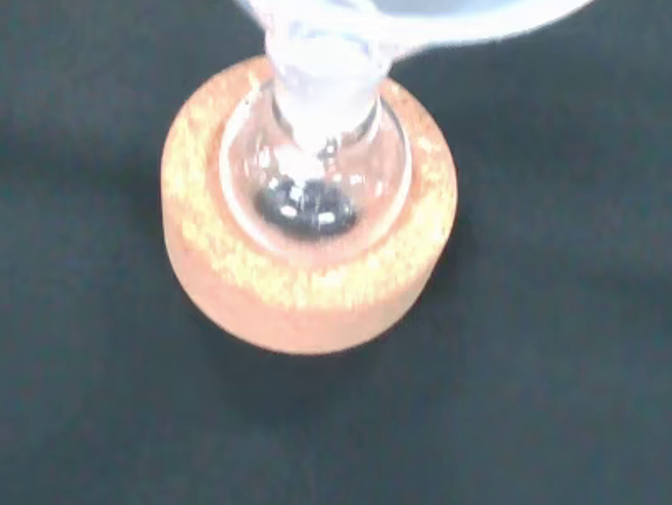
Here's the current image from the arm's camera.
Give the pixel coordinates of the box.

not in frame

Can you see the round-bottom flask? Answer yes or no.

yes

